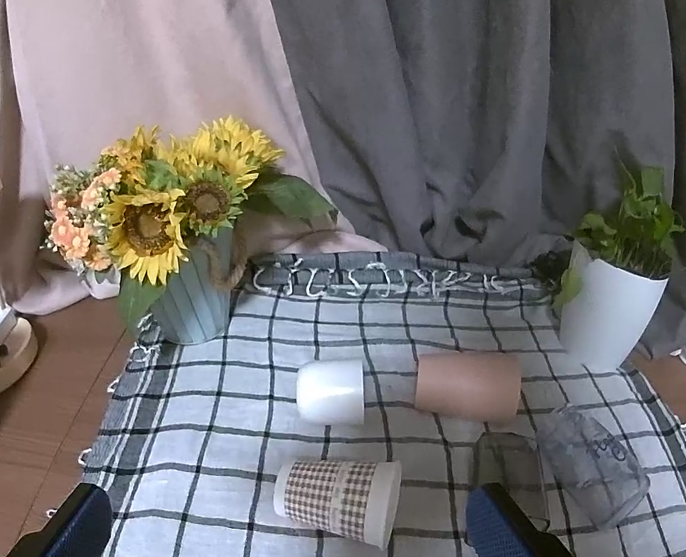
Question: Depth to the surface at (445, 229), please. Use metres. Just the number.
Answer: 0.637

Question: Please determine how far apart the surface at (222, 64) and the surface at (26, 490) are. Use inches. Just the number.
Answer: 21.7

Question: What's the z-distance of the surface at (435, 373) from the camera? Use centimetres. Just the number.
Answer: 42.4

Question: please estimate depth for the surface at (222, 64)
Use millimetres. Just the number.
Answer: 496

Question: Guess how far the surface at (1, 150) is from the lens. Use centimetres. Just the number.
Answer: 50.4

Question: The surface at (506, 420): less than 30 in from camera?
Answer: Yes

